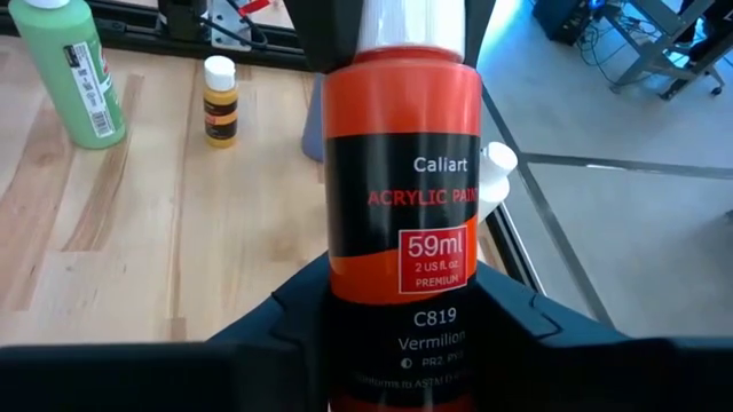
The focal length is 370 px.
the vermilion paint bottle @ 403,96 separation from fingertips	5.7 centimetres
